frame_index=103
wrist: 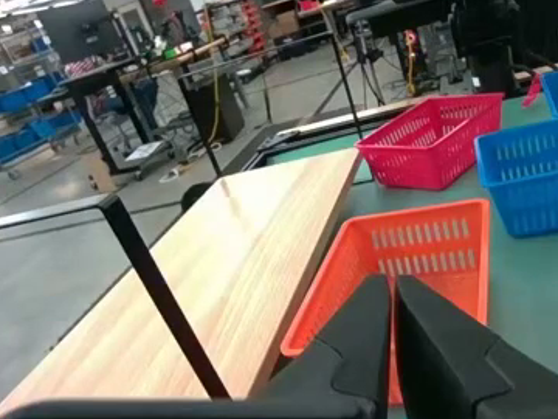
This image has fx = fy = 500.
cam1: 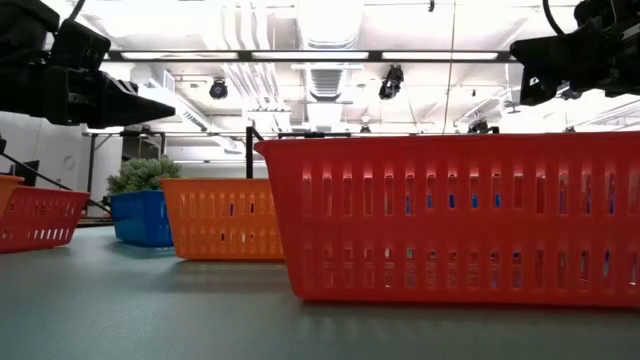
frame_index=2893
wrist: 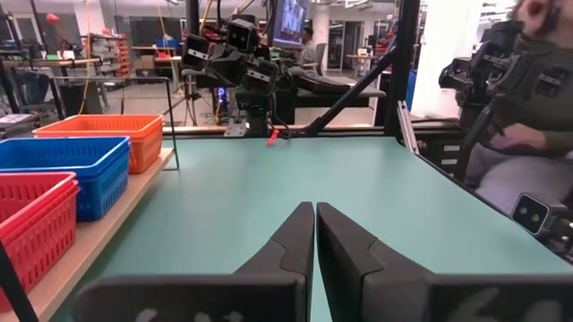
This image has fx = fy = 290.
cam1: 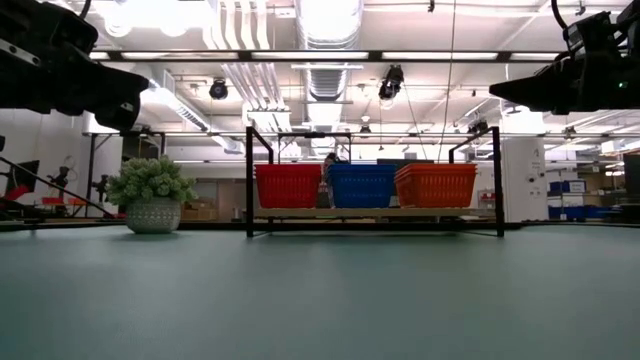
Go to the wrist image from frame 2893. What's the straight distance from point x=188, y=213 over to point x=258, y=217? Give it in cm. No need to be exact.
9 cm.
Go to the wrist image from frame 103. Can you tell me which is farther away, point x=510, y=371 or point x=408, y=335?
Point x=408, y=335.
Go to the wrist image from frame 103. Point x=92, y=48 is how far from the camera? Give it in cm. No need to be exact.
366 cm.
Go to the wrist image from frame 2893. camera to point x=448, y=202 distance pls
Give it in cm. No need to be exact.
38 cm.
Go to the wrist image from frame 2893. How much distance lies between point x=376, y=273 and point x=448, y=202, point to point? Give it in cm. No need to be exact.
38 cm.
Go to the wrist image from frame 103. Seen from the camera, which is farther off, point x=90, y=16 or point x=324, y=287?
Point x=90, y=16.
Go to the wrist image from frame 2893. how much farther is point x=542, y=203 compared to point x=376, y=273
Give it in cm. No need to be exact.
27 cm.
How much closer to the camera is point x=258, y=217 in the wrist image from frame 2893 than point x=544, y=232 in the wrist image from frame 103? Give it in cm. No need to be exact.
6 cm.
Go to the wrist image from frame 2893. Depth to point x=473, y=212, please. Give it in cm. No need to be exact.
36 cm.
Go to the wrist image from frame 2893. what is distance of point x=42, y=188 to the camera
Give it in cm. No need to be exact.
29 cm.
